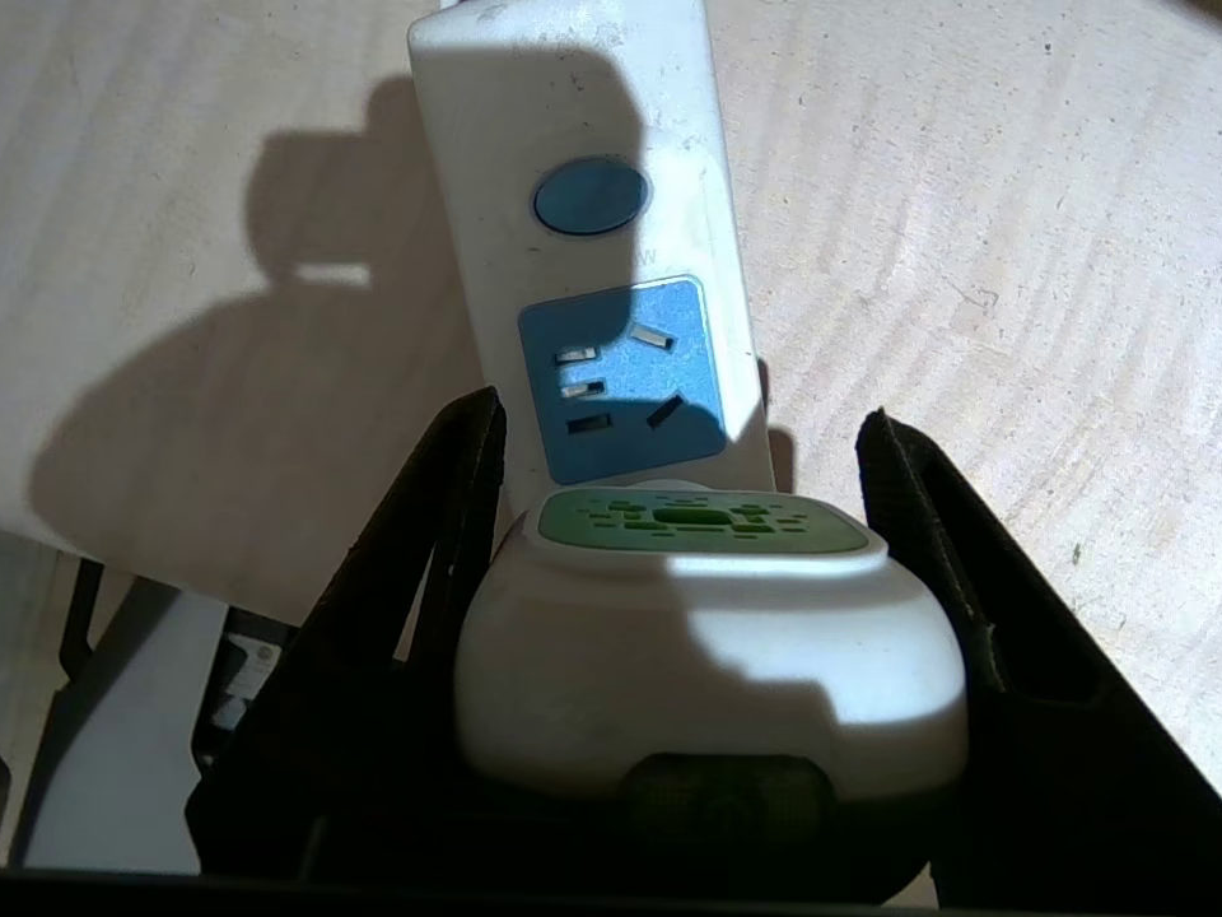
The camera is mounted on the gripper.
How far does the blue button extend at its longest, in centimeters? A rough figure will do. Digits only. 2
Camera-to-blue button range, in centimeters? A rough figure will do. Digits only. 14
